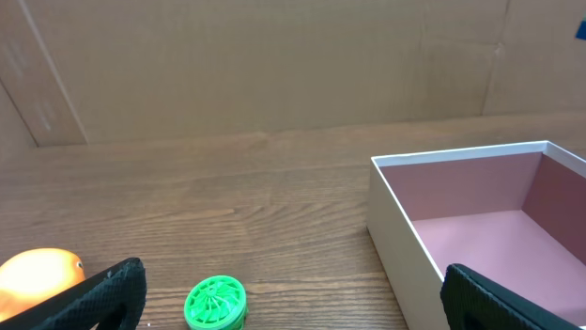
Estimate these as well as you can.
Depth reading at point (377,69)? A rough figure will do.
~0.55 metres
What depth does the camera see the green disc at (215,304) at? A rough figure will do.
~0.25 metres
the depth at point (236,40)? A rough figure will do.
~0.52 metres
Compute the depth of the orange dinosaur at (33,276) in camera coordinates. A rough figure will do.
~0.26 metres
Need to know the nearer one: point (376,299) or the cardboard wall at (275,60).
point (376,299)
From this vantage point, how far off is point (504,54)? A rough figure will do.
~0.54 metres
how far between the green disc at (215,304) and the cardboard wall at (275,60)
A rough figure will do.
~0.42 metres
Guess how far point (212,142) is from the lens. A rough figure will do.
~0.58 metres
